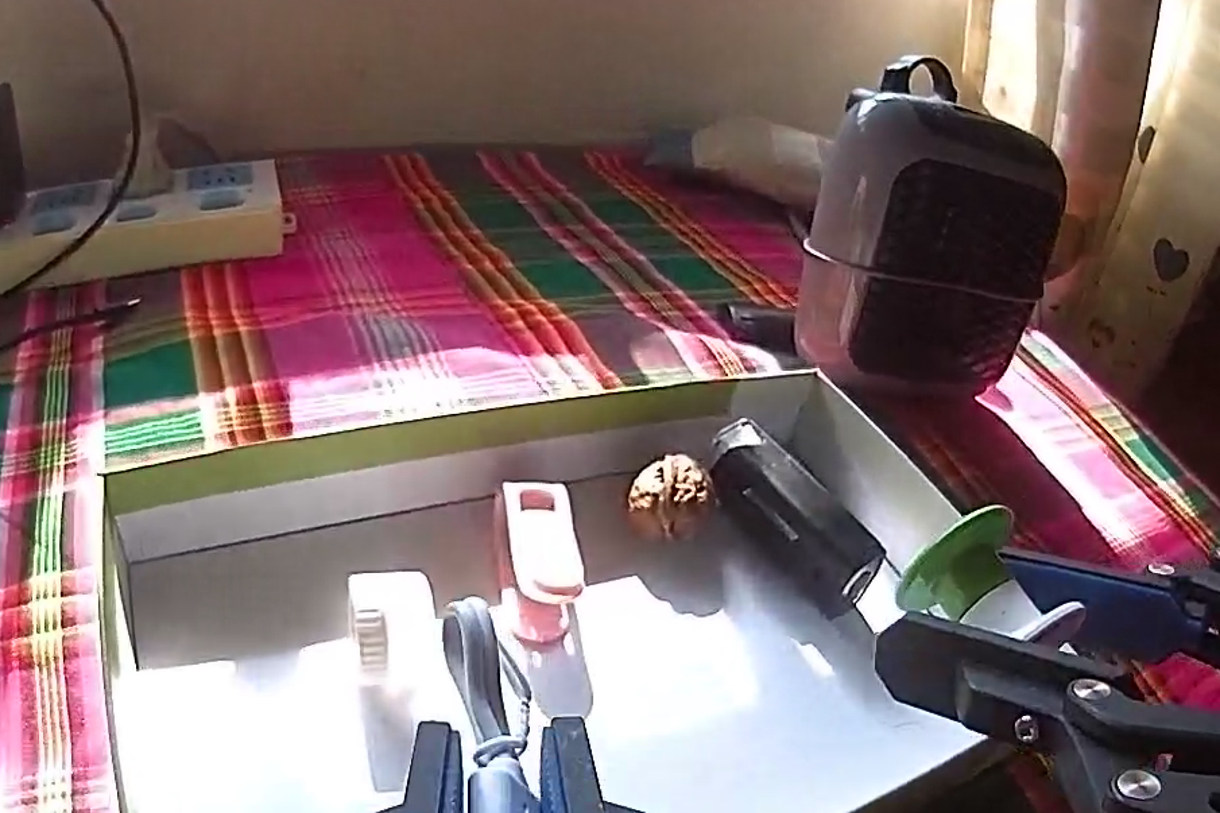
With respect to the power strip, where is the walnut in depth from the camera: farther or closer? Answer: Closer.
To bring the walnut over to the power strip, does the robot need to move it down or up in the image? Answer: Up.
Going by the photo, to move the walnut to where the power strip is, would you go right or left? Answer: Left.
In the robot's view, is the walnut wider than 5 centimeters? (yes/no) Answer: No.
